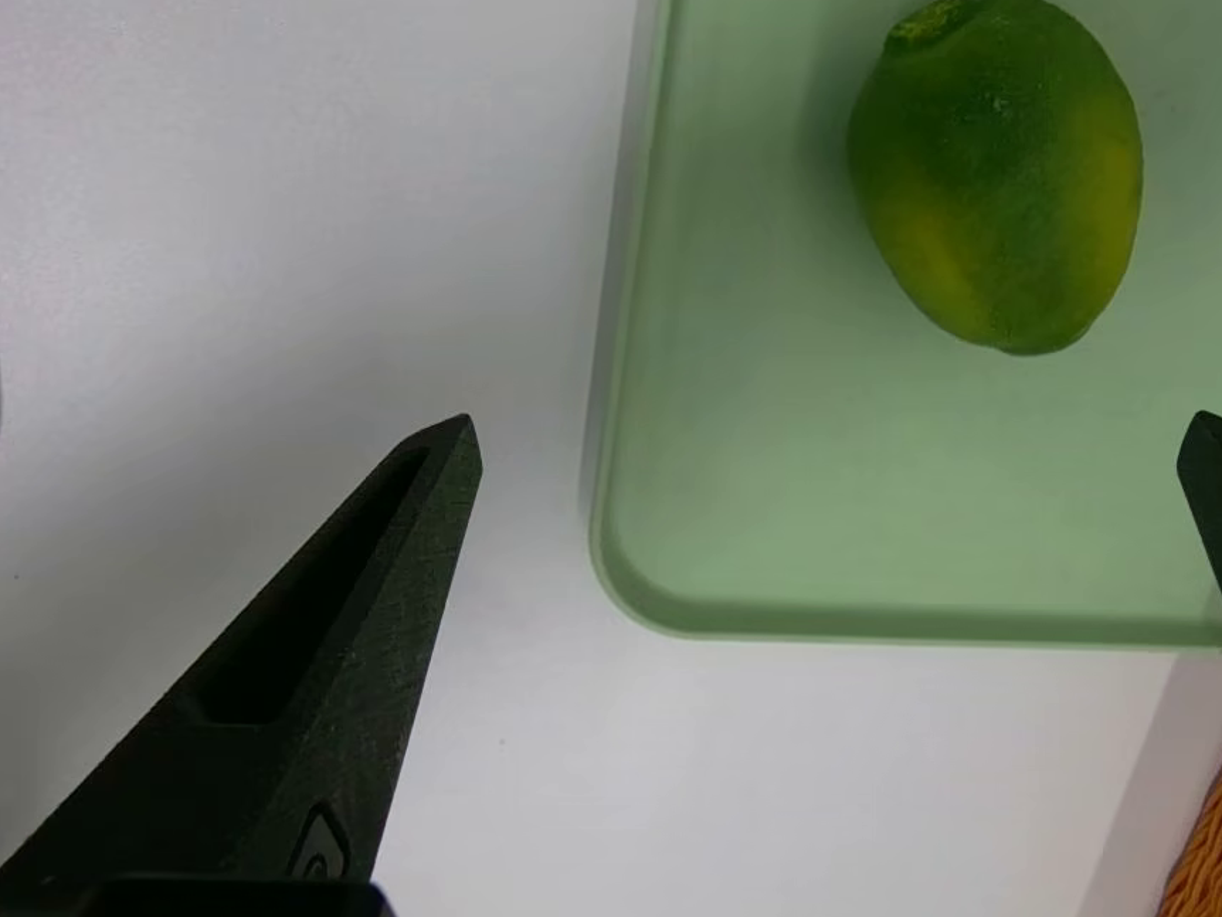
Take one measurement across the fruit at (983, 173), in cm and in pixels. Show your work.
True size ≈ 6.5 cm
Opposite edges: (849, 173), (1141, 173)
Size in pixels = 1141 − 849 = 292 px
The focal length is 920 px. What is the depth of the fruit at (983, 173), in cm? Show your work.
Depth = focal length × true size / size in pixels = 920 × 6.5 / 292 = 20.5 cm
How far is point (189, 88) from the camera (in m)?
0.203
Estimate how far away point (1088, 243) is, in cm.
20.3
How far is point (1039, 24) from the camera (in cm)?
19.4
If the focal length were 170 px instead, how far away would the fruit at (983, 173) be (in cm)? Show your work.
Depth = focal length × true size / size in pixels = 170 × 6.5 / 292 = 3.8 cm
